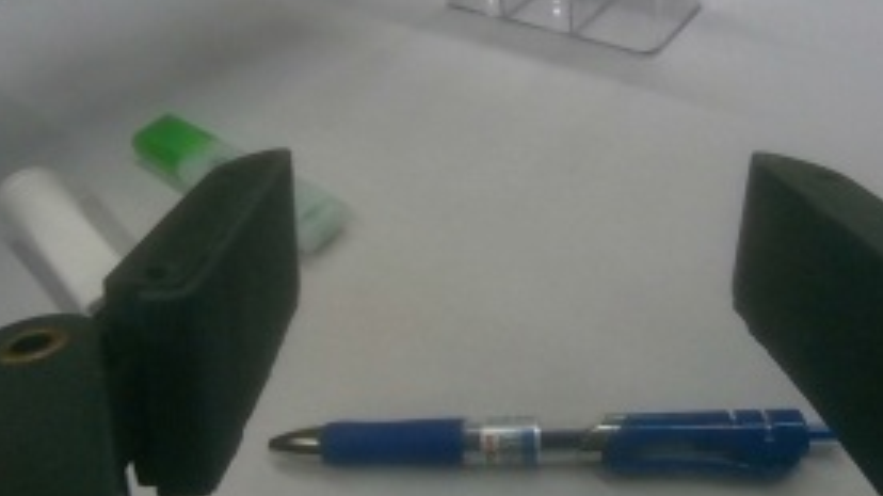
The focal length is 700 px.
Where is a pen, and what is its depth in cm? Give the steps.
Location: (750, 443)
Edges: (270, 443), (811, 443)
Span in pixels = 811 - 270 = 541 px
Actual span ≈ 13.9 cm
Depth = focal length × actual span / span in pixels = 700 × 13.9 / 541 = 18.0 cm
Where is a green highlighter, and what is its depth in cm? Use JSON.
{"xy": [177, 148], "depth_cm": 29.8}
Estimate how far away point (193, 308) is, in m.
0.065
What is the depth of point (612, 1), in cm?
31.8
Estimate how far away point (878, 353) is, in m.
0.073
